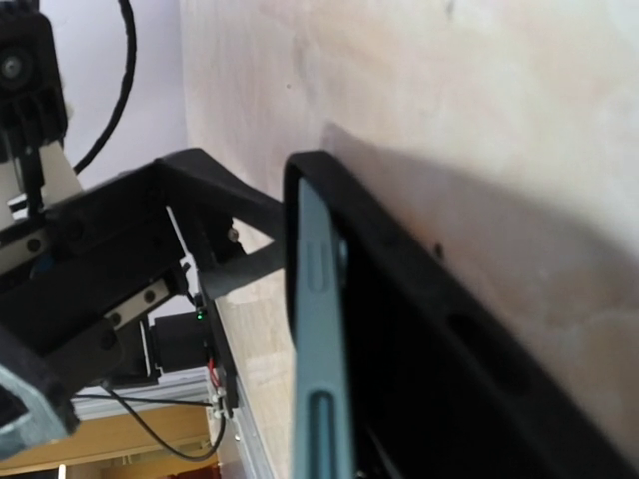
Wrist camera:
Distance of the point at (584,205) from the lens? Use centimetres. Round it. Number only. 6
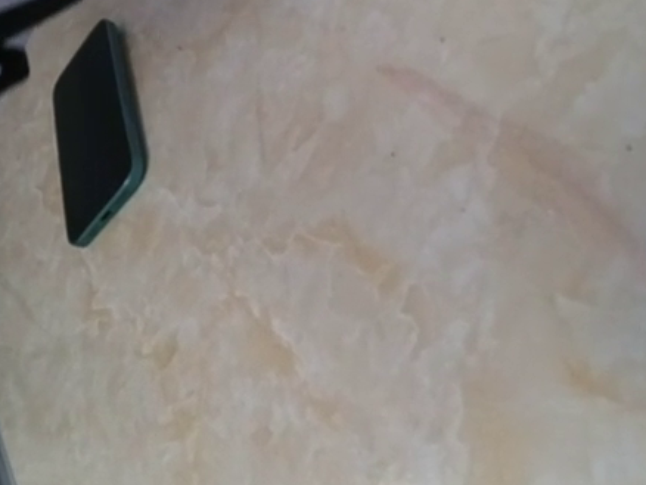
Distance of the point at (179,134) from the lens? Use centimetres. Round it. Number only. 38
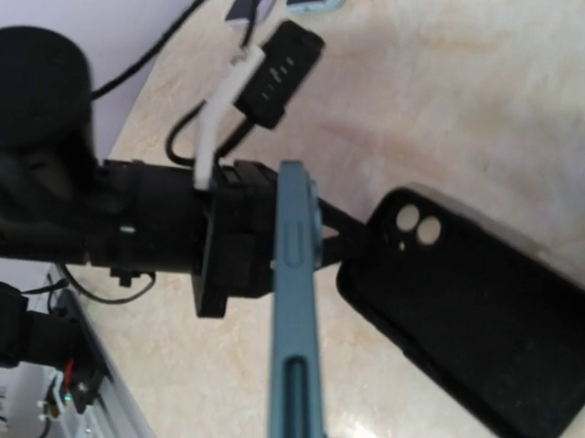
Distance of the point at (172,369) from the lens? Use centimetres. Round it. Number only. 39
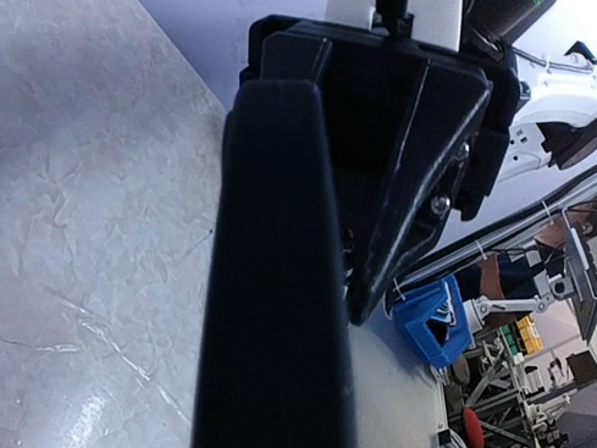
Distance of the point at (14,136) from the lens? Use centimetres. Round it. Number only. 26
